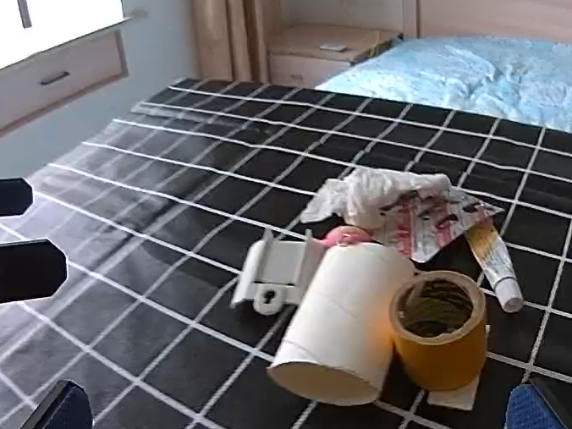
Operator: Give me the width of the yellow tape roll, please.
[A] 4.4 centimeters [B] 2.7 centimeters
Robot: A
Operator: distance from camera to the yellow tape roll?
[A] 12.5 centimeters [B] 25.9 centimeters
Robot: B
